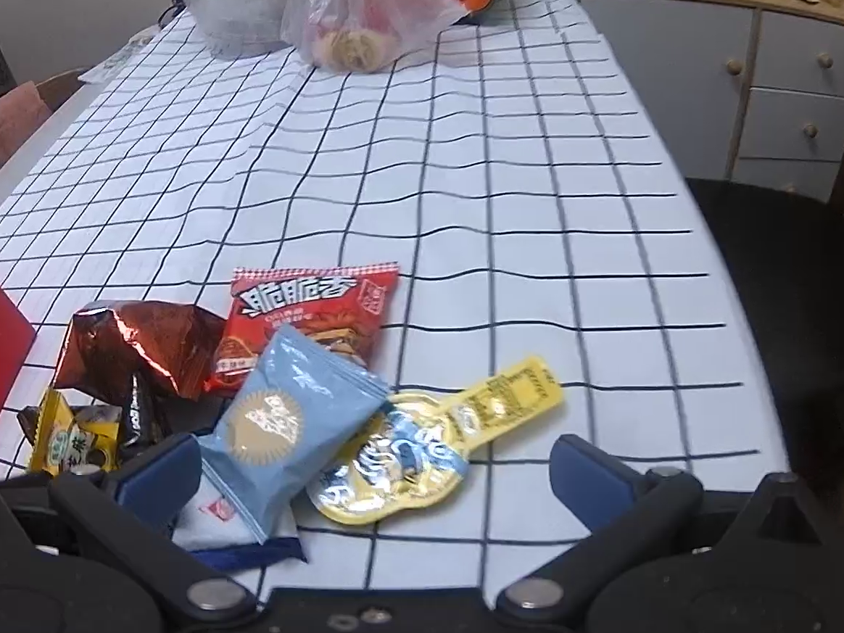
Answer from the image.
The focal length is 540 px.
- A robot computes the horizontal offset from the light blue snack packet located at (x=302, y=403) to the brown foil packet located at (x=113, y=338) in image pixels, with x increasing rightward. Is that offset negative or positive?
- Negative
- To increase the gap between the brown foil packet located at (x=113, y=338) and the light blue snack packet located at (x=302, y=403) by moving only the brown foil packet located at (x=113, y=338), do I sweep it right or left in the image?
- Left
